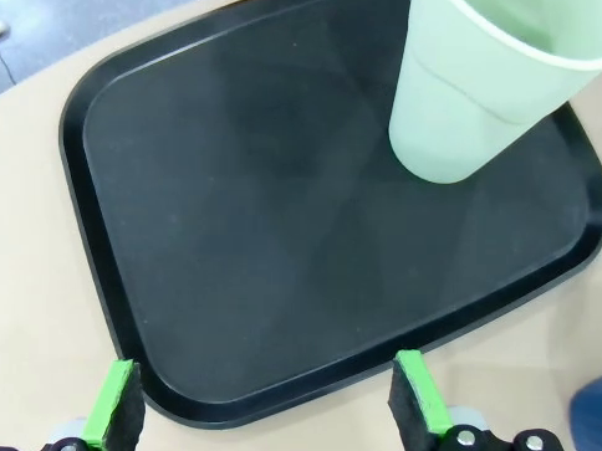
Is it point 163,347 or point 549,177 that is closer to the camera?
point 163,347

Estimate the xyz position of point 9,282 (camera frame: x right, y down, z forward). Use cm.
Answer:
(-20.5, 3.9, 26.8)

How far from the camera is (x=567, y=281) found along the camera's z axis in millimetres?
267

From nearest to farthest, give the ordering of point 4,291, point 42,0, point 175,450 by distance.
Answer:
1. point 175,450
2. point 4,291
3. point 42,0

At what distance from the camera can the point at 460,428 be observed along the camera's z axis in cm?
9.9

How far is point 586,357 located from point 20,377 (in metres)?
0.39

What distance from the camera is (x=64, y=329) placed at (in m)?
0.26

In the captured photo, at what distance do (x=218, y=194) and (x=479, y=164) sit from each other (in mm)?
158

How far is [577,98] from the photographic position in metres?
0.30

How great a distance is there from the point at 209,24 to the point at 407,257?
0.695 ft

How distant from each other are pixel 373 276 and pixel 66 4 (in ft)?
5.32

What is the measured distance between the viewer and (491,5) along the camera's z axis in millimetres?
181

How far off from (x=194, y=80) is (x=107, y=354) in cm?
19.4

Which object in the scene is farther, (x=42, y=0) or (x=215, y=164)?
(x=42, y=0)

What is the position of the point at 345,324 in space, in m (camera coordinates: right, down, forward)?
(0.026, 0.058, 0.259)

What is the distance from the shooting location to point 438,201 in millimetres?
274

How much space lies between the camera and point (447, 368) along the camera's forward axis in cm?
25.7

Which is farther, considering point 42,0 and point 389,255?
point 42,0

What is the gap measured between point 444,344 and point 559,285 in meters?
0.09

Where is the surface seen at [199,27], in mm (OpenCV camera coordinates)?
(-71, -144, 298)

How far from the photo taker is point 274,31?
303 millimetres

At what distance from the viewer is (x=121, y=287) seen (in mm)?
262

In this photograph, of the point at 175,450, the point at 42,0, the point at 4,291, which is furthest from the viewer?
the point at 42,0
